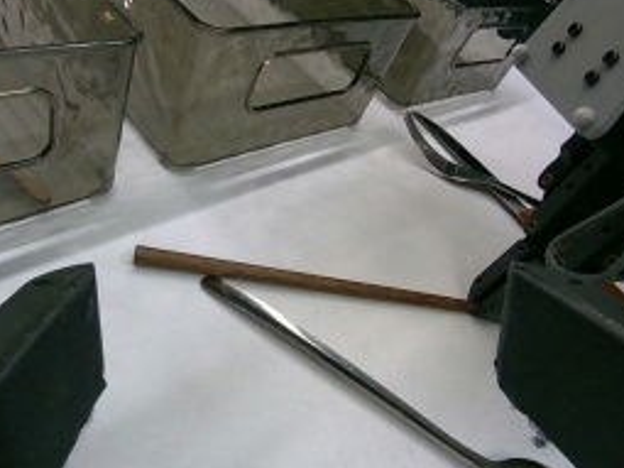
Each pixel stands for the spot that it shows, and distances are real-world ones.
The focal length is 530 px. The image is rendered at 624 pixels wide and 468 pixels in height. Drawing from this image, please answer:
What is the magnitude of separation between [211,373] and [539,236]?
0.159 meters

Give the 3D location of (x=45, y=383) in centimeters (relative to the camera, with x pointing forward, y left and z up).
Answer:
(7.1, 3.8, -2.1)

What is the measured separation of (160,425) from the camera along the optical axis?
0.559 ft

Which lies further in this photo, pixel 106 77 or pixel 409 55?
pixel 409 55

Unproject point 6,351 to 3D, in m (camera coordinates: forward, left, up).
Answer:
(0.064, 0.040, -0.015)

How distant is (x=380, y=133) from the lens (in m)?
0.360

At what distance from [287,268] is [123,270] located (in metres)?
0.074

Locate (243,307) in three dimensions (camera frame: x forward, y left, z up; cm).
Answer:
(21.6, 2.8, -3.0)

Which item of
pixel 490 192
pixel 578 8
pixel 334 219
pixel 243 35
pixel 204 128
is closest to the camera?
pixel 578 8

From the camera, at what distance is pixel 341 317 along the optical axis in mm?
235

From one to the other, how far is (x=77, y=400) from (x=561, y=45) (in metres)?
0.196

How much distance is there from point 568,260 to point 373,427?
10.6cm

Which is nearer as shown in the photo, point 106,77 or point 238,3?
point 106,77

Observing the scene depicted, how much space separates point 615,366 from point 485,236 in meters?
0.253

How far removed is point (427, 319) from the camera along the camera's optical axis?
0.255m

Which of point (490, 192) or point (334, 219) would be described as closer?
point (334, 219)

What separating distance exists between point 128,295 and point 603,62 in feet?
0.607

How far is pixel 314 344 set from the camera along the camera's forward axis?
0.702 feet

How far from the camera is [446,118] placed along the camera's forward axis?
16.07 inches

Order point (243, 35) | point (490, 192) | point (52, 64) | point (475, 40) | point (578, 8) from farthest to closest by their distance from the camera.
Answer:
1. point (475, 40)
2. point (490, 192)
3. point (243, 35)
4. point (578, 8)
5. point (52, 64)

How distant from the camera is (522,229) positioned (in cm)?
34.3

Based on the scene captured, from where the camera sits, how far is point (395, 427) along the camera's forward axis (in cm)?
20.7

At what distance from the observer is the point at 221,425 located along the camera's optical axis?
0.179m
